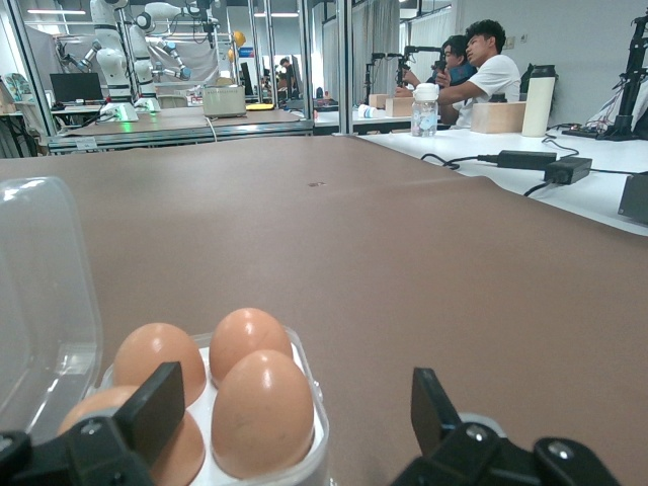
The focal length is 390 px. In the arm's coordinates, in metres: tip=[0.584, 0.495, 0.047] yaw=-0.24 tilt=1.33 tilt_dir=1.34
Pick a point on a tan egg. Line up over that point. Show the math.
Tan egg: pixel (261, 415)
Going straight down, the gripper lands at: (300, 387)
Gap right in the picture ≈ -0.012 m
Gap up in the picture ≈ -0.022 m
Picture right, in the arm's axes = (cos(yaw), sin(yaw)) = (cos(-0.24), sin(-0.24)) = (0.971, -0.238)
Picture up, in the arm's axes = (-sin(yaw), cos(yaw)) = (0.238, 0.971)
Move = gap right × picture right + gap up × picture up = -0.012 × (0.971, -0.238) + (-0.022) × (0.238, 0.971) = (-0.017, -0.019) m
Goal = tip + move = (0.584, 0.495) + (-0.017, -0.019) = (0.567, 0.476) m
Length of the move = √((-0.017)² + (-0.019)²) = 0.025 m
Lined up before the move (within 0.02 m)? 0.025 ≥ 0.02, so no
